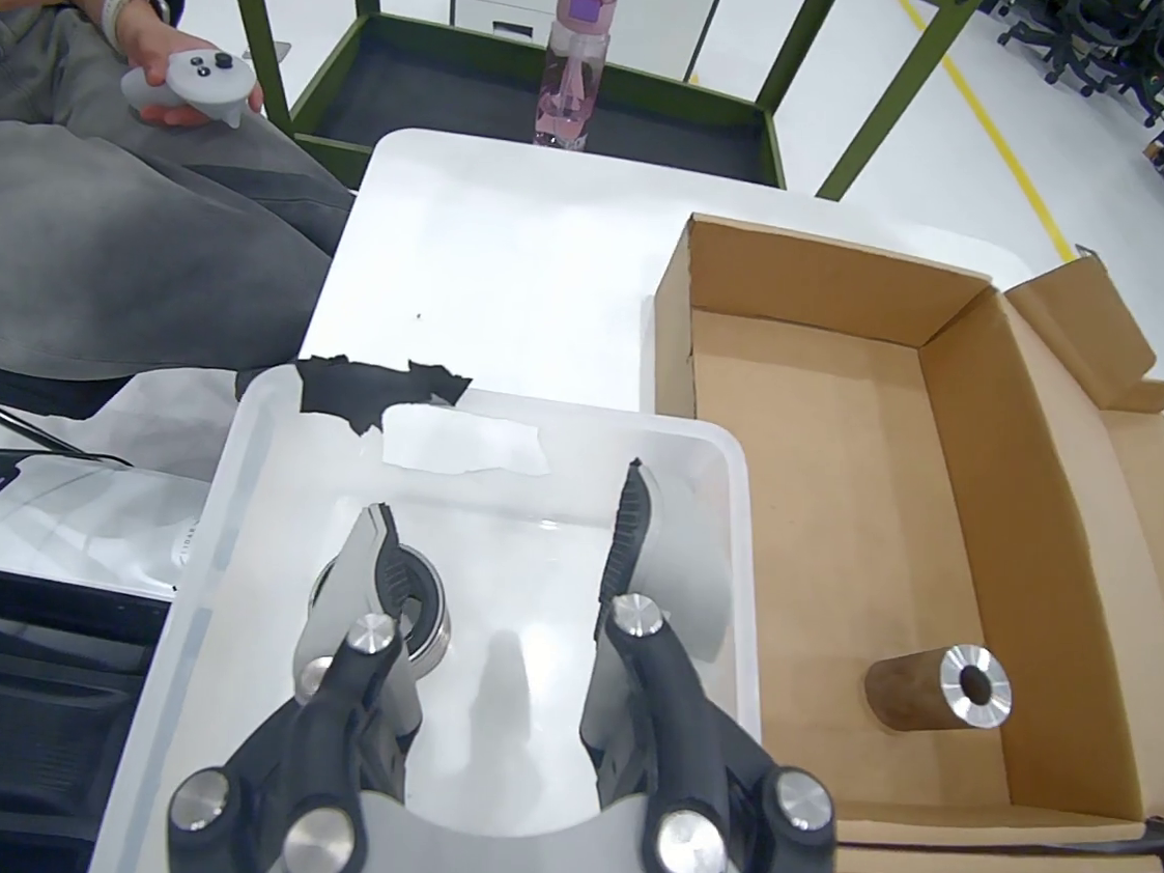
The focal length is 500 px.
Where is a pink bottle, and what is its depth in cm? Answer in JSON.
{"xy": [571, 73], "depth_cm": 60.1}
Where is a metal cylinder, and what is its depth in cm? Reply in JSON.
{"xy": [940, 688], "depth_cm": 21.7}
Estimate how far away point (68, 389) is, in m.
0.428
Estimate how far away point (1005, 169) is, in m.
1.707
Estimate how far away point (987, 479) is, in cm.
29.3
